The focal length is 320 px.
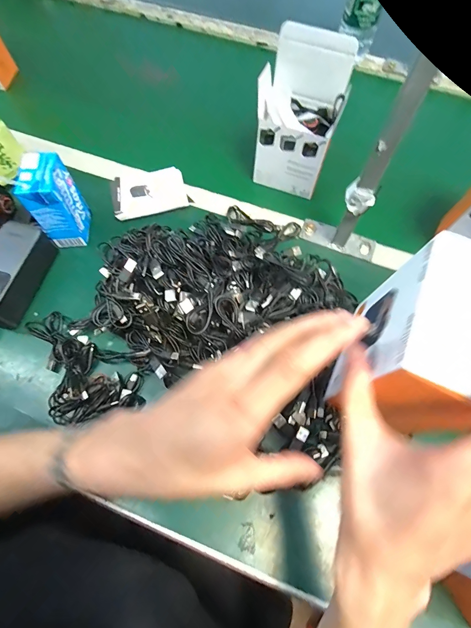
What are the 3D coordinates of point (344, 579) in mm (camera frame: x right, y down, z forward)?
(64, 157, 191)

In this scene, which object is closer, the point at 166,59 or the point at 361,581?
the point at 361,581

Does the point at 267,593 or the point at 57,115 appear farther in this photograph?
the point at 57,115

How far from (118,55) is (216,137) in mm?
284

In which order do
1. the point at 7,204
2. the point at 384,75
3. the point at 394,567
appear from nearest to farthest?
1. the point at 394,567
2. the point at 7,204
3. the point at 384,75

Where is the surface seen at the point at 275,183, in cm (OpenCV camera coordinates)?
(6.3, -20.6, 50.8)

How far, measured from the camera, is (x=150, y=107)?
811 mm

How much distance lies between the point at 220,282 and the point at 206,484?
0.785ft

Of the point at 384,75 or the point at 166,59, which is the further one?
the point at 166,59

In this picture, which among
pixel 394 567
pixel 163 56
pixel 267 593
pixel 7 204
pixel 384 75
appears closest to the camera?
pixel 394 567

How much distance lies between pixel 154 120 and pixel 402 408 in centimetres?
88.7

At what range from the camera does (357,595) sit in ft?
0.607

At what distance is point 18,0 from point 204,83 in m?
0.477

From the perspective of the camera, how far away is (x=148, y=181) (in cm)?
50.2

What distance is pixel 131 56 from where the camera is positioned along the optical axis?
0.752 meters

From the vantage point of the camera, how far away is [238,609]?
1.243 ft

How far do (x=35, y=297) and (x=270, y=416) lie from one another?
0.389 m

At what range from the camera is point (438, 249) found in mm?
198

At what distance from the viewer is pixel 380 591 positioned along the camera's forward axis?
178mm

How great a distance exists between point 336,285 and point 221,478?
0.311 metres

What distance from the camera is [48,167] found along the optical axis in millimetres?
387

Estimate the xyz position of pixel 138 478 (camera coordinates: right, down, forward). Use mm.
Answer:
(-60, 102, 201)

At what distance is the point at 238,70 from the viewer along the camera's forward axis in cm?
71.0
